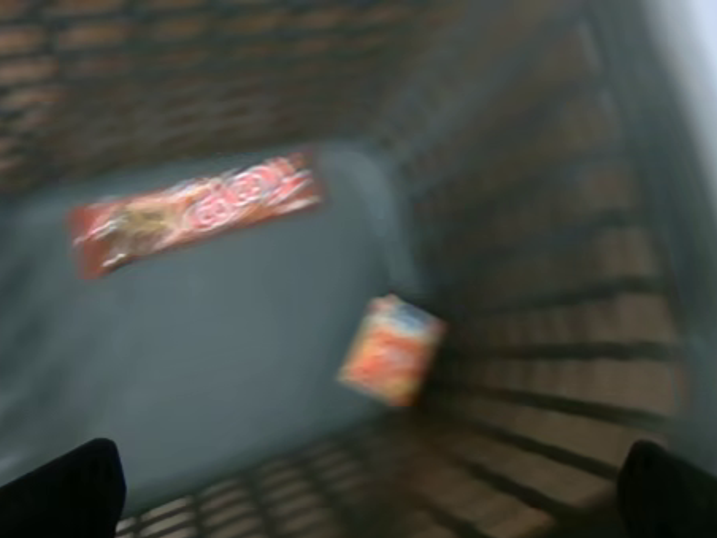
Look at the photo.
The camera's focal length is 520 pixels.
the packet at pixel column 126, row 229 width ... 4 centimetres
real length of the packet at pixel column 126, row 229 ... 18 centimetres
depth of the packet at pixel column 126, row 229 ... 36 centimetres
range to the basket at pixel column 481, row 113 ... 33 centimetres
